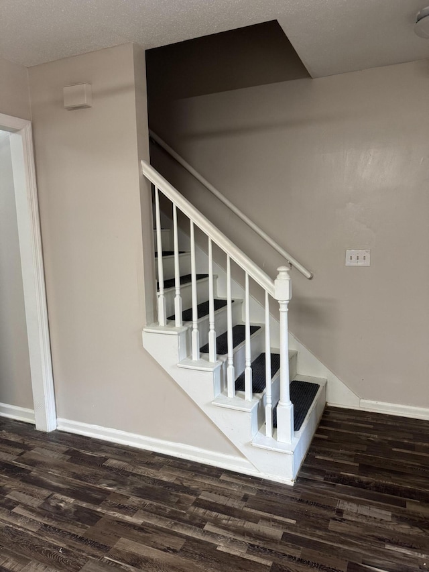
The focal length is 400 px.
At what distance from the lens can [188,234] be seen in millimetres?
3424

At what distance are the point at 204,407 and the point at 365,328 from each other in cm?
132

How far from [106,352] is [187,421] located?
26.5 inches

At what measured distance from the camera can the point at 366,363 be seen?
112 inches

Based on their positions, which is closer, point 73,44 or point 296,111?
point 73,44

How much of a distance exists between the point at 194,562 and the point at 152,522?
0.31 metres

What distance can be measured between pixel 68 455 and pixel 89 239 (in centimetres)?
132

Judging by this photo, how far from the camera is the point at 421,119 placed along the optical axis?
8.31 feet

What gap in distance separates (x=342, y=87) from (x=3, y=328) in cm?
292

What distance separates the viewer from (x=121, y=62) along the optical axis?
2232mm

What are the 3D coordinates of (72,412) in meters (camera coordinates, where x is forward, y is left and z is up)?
(2.72, 0.96, -0.86)

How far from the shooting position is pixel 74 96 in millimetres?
2332

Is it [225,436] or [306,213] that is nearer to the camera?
[225,436]

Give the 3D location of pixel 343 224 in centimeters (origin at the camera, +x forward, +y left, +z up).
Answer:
(280, -90, 43)

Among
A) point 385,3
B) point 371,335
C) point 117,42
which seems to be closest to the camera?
point 385,3

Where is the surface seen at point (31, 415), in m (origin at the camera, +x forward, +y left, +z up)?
(2.87, 1.31, -0.93)

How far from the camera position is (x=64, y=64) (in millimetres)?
2385

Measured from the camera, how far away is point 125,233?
92.7 inches

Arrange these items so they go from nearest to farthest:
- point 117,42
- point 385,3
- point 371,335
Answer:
point 385,3 < point 117,42 < point 371,335

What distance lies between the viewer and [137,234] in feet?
7.61

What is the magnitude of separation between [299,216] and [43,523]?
240 cm

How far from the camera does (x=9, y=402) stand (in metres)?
2.97
